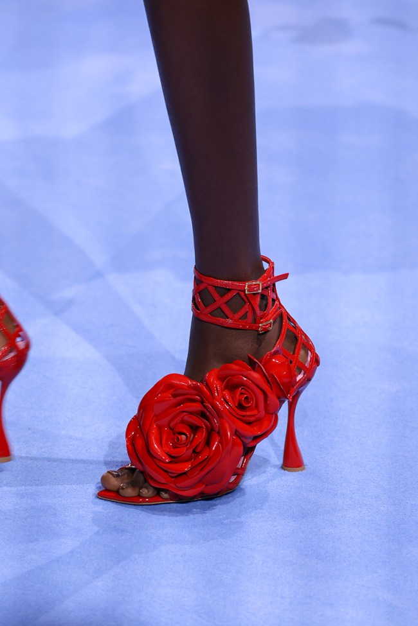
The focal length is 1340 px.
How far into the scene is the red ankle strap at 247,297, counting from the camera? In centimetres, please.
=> approx. 130.1 centimetres
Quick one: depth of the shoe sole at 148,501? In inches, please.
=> approx. 50.4 inches
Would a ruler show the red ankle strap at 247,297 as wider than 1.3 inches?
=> yep
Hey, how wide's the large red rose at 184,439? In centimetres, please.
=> approx. 11.7 centimetres
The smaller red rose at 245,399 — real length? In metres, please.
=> approx. 0.079 metres
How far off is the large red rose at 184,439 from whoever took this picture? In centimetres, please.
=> approx. 126.3 centimetres
